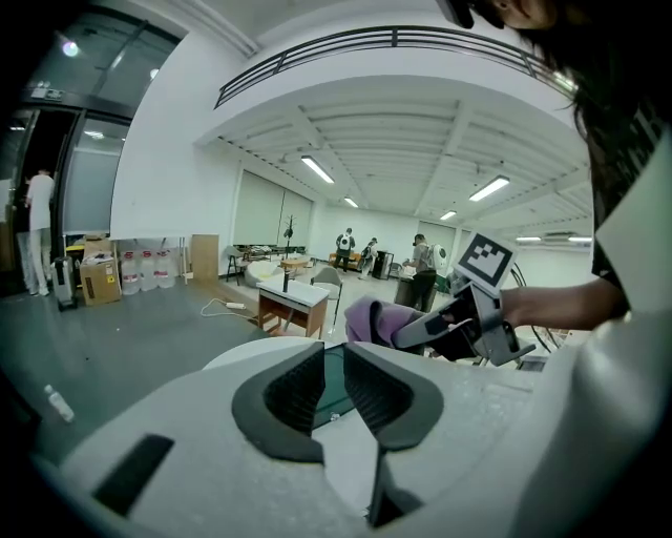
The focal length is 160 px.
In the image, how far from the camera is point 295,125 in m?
1.658

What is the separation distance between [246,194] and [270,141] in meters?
1.402

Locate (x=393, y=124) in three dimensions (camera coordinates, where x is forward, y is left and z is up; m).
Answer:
(1.554, -0.706, 1.789)

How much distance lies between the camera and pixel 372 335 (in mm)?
199

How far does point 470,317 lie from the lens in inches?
5.88

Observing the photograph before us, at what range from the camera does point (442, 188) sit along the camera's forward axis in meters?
2.909

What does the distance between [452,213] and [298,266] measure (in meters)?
4.350

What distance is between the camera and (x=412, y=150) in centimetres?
192.3

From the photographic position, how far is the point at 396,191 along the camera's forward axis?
12.565 feet

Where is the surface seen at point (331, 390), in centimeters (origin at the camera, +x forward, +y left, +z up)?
(26.0, 1.2, -24.3)

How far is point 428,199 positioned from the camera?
3.431 m

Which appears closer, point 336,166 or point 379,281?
point 336,166

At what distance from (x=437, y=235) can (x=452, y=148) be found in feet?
11.444

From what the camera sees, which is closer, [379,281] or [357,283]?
[357,283]

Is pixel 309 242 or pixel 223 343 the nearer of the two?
pixel 223 343

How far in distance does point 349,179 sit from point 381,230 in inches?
76.25

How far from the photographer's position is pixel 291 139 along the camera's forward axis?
2.239 metres
